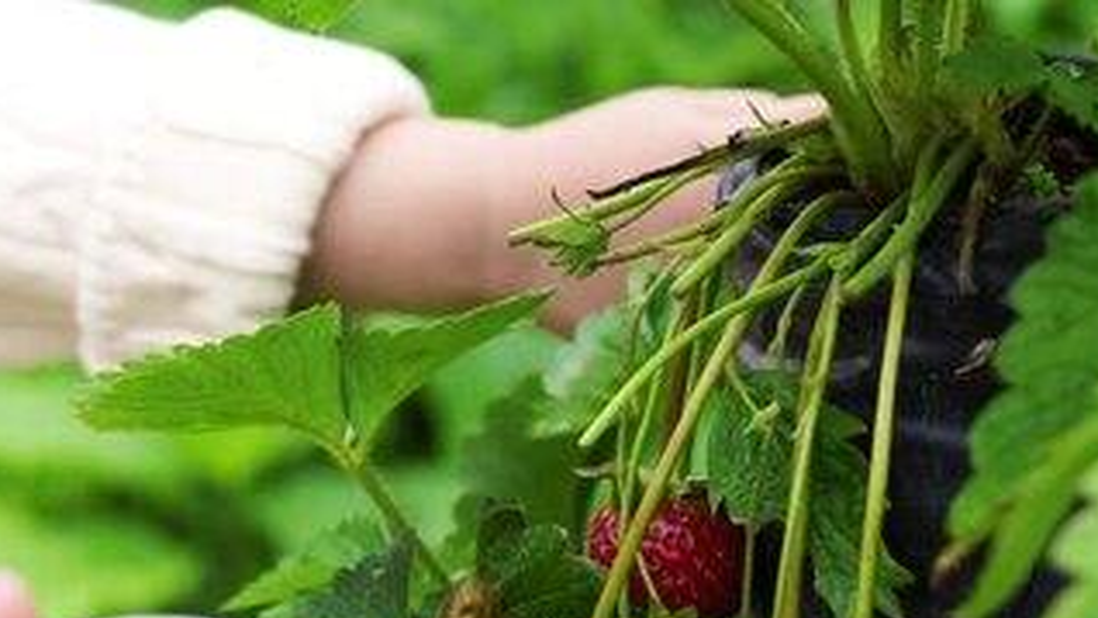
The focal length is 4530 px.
(1) Could you check if the plant stalk near [795, 550] is closer to the camera than 0.4 m? Answer yes or no.
Solution: No.
(2) Give me the depth of the strawberry leaf near [295, 378]. Report lengths in m.
Solution: 0.867 m.
(3) Which of point [902, 412] and point [115, 264] is the camera farther from?
Solution: Point [115, 264].
